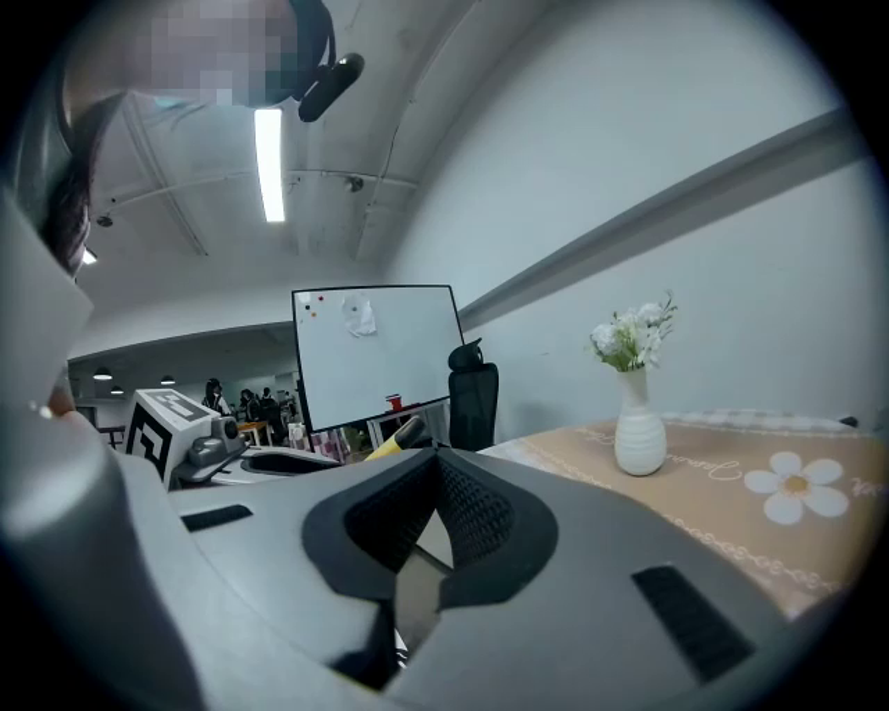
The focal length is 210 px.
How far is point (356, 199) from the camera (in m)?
2.18
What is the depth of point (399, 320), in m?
1.46
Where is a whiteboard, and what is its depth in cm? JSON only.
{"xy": [374, 353], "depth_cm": 134.0}
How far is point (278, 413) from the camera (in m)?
3.43
